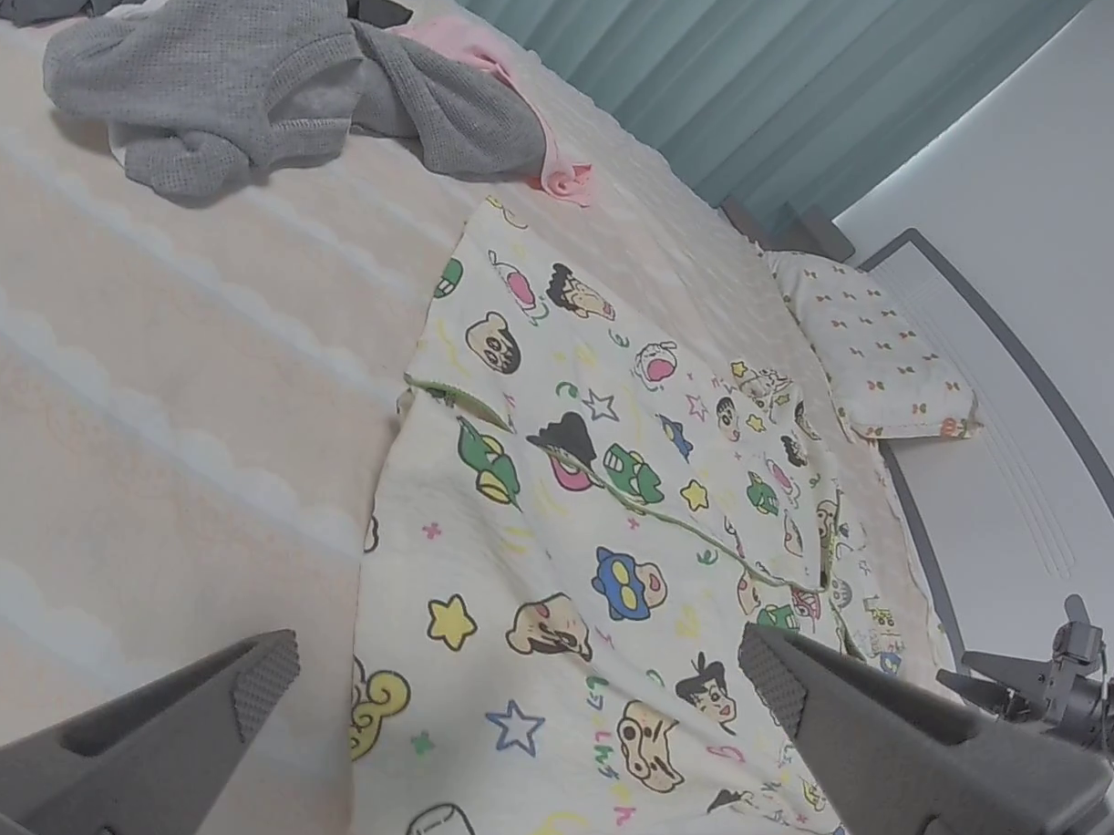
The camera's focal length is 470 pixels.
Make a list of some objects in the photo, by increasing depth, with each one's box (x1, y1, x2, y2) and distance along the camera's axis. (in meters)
- pink cloth: [392, 15, 593, 207]; 0.410 m
- white patterned pillow: [765, 252, 978, 438]; 0.877 m

